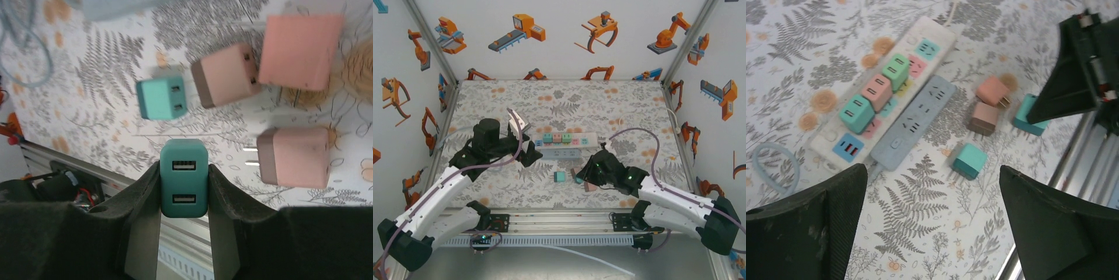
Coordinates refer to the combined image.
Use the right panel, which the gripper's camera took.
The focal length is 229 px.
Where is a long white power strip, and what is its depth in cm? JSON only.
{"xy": [941, 32], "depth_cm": 40.3}
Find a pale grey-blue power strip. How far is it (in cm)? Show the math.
Pixel: (915, 122)
Edge pixels: (901, 114), (924, 133)
Size in the image = √((924 - 901)² + (133 - 114)²) = 30 px
True size ≈ 4.6 cm
Distance = focal length · true size / size in the image = 229 · 4.6 / 30 = 35.1 cm
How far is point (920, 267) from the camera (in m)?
0.324
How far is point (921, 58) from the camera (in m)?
0.385
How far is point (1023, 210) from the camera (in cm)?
10.8
